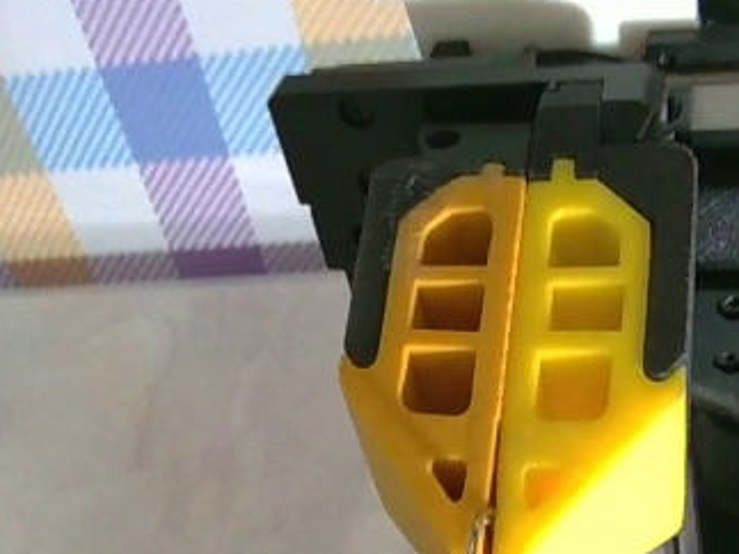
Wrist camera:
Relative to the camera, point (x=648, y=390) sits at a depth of 11.4cm.
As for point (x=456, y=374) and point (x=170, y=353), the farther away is point (x=170, y=353).
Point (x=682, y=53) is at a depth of 15.7cm.
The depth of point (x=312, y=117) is 16.5cm.
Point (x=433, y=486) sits 11.6cm from the camera.
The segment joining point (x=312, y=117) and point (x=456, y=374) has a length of 6.1cm.
